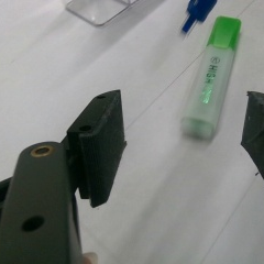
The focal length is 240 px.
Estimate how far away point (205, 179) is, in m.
0.15
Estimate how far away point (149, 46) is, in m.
0.22
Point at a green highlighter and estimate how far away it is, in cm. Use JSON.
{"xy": [212, 77], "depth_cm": 17.7}
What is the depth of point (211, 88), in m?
0.17
